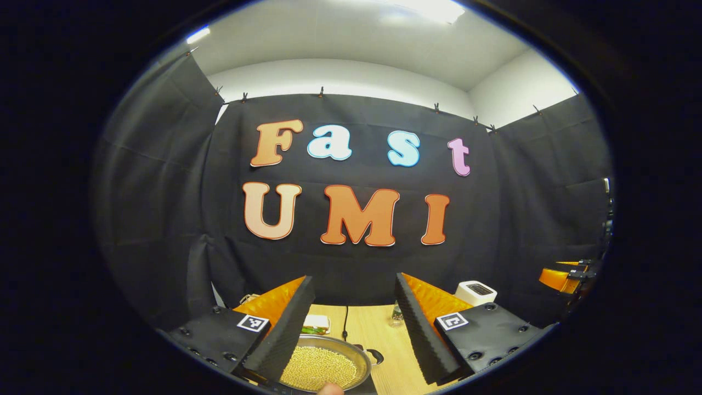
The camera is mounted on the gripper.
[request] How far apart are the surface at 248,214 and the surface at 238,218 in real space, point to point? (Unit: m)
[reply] 0.073
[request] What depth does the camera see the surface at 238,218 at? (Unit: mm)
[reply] 782
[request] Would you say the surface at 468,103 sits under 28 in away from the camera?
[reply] No
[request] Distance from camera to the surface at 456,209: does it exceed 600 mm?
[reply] Yes
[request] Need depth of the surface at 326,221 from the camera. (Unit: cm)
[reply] 81.9
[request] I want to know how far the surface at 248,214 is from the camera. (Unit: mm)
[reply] 784
